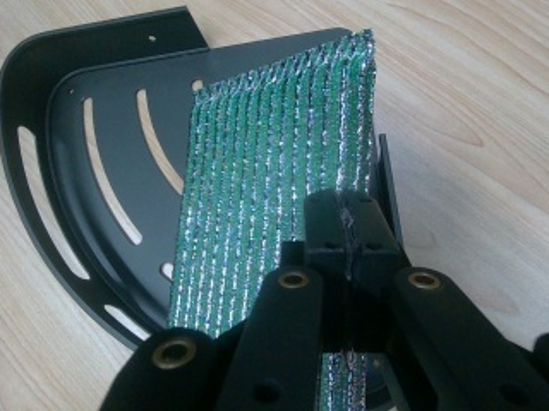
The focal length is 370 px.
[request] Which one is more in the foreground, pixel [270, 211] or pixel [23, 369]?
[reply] pixel [270, 211]
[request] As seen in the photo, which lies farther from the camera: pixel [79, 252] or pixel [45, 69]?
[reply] pixel [45, 69]
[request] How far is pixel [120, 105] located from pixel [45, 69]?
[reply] 56 mm
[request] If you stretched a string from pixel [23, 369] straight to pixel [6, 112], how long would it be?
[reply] 153 mm
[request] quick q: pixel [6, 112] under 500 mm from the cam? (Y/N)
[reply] Y
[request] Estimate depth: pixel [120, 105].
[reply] 262 mm
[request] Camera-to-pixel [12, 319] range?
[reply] 235 mm
